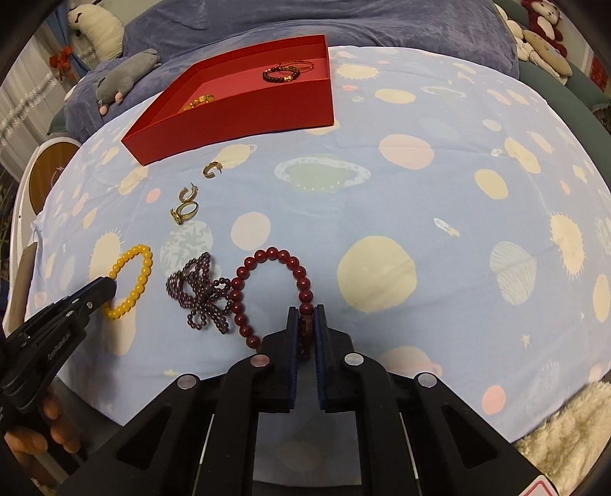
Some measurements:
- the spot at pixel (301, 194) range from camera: 165 mm
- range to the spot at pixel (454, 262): 126 mm
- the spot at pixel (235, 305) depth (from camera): 135 mm
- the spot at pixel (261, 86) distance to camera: 265 mm
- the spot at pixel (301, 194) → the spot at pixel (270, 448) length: 165 mm
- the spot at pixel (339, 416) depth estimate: 102 mm
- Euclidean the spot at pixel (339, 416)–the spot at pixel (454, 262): 111 mm
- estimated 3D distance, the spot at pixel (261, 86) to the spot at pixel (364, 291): 307 mm
